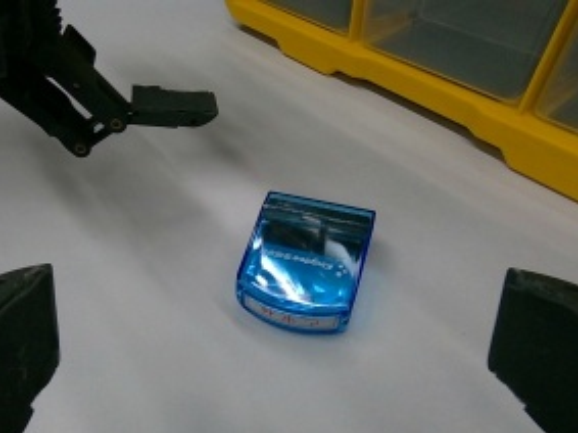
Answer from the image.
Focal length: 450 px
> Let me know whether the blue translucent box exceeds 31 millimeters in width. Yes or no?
yes
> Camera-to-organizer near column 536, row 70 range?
218 millimeters
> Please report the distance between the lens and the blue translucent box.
179 millimeters
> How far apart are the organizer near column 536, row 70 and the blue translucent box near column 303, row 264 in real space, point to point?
159 millimeters
